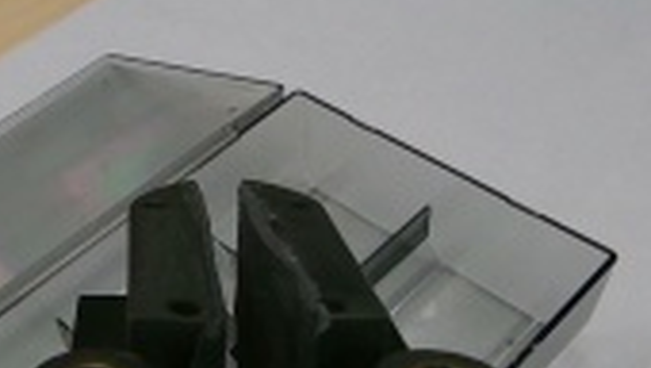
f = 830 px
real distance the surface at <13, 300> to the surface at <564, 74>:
25.5 cm
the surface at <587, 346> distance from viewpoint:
28.7 cm
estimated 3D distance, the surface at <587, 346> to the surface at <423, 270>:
5.8 cm
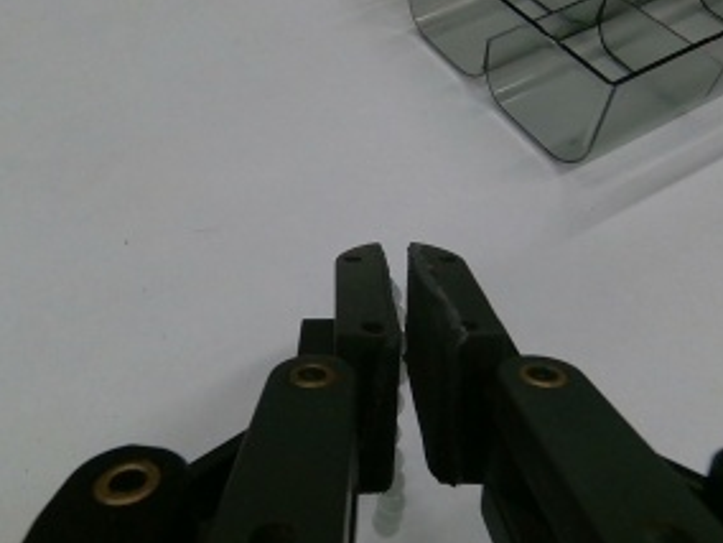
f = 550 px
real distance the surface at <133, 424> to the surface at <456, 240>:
12.5 cm
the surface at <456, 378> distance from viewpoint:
8.2 cm
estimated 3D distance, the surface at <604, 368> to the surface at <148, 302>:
15.4 cm
